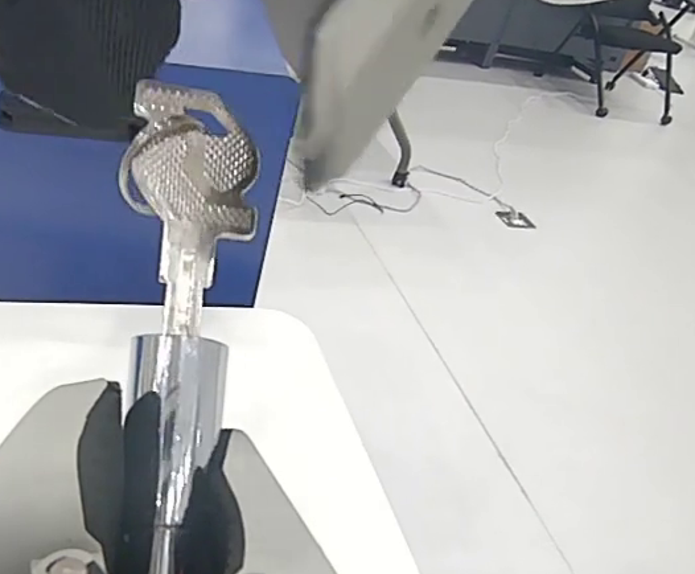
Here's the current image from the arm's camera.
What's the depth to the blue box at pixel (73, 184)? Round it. about 0.6 metres
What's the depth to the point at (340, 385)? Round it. about 1.6 metres
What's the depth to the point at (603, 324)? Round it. about 2.2 metres
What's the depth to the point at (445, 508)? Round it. about 1.4 metres
